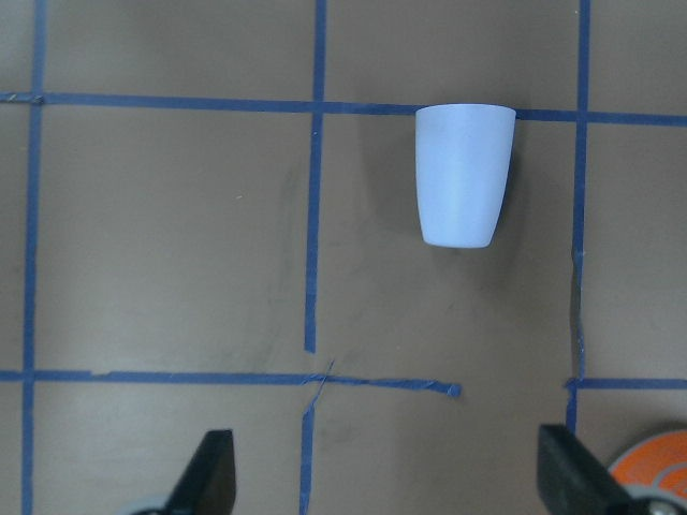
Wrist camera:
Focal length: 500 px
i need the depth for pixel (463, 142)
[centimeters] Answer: 37.5
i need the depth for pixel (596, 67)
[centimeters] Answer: 44.4
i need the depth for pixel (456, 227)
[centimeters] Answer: 38.8
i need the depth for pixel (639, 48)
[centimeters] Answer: 44.4
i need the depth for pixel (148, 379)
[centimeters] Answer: 43.8
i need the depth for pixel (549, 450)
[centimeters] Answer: 13.7
